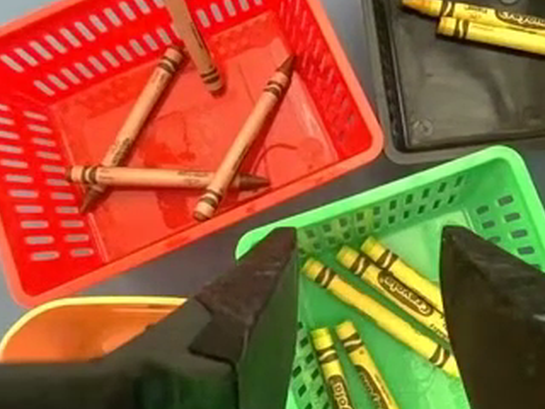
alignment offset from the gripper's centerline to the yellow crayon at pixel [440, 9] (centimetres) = 4.9 right, 3.1 up
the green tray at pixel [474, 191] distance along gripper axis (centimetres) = 12.4
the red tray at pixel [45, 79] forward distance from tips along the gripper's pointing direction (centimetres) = 15.9
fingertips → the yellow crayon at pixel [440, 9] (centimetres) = 18.8
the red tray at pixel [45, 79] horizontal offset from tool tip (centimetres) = 13.7 left
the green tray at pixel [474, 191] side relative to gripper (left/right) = right
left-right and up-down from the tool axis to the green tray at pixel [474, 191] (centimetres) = 5.8 right, 4.1 down
